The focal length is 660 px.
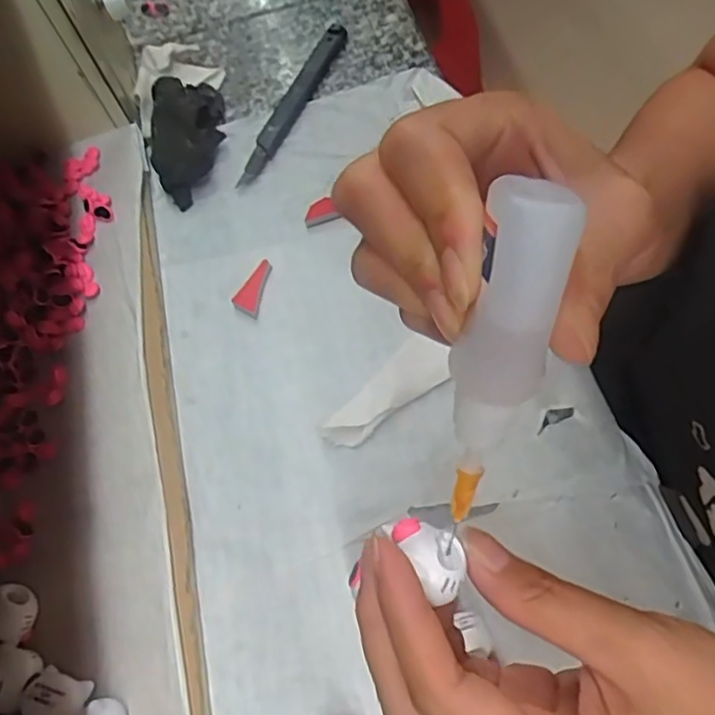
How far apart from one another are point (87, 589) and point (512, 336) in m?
0.26

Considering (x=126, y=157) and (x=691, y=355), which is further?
(x=126, y=157)

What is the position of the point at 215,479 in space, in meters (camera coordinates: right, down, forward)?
(-0.072, 0.062, 0.337)

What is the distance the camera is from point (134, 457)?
334 millimetres

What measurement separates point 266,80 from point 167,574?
0.34m

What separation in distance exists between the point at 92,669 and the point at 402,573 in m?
0.19

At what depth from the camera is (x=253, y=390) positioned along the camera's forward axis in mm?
355

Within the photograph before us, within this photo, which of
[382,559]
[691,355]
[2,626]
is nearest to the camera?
[382,559]

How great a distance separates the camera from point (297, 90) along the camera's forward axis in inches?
17.80

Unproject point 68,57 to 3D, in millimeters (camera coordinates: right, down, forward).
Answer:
(-170, -176, 390)

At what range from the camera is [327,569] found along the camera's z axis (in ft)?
1.03

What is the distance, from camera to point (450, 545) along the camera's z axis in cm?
18.8

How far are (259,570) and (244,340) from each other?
0.13 metres

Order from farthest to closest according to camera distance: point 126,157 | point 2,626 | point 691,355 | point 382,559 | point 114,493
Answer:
1. point 126,157
2. point 114,493
3. point 2,626
4. point 691,355
5. point 382,559

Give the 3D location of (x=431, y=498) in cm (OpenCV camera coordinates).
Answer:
(3.6, 6.9, 32.1)

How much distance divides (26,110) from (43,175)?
4.0cm

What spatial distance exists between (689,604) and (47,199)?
1.344ft

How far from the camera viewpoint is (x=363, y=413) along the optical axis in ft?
1.11

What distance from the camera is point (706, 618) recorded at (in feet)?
0.96

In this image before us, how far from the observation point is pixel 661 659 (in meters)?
0.17

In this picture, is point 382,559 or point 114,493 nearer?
point 382,559

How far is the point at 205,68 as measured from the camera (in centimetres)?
47.6

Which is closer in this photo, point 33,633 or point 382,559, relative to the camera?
point 382,559
